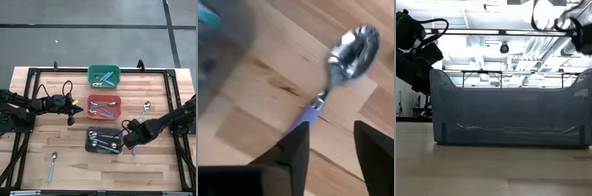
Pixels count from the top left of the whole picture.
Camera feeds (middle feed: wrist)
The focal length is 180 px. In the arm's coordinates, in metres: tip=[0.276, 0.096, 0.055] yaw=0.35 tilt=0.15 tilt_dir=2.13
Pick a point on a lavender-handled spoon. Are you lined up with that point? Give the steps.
Lavender-handled spoon: at (348, 49)
Going straight down, the gripper lands at: (329, 104)
Error right in the image ≈ 0.016 m
Error up in the image ≈ 0.050 m
Image right, in the arm's axes = (cos(yaw), sin(yaw)) = (cos(0.35), sin(0.35)) = (0.939, 0.343)
Image up, in the arm's axes = (-sin(yaw), cos(yaw)) = (-0.343, 0.939)
Move = error right × image right + error up × image up = 0.016 × (0.939, 0.343) + 0.050 × (-0.343, 0.939) = (-0.002, 0.052) m
Goal = tip + move = (0.276, 0.096) + (-0.002, 0.052) = (0.274, 0.148) m
Distance to move = √((-0.002)² + 0.052²) = 0.052 m
Lined up (within 0.02 m)? 0.052 ≥ 0.02, so no
